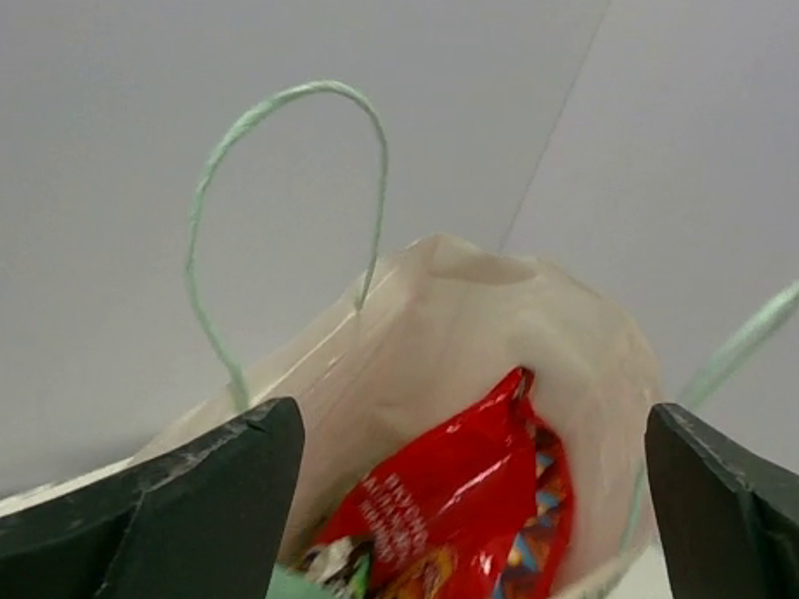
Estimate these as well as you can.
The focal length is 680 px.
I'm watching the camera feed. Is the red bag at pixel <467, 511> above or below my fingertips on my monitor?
below
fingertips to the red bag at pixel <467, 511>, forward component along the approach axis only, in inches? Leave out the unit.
3.0
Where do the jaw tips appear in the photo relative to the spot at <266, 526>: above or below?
above
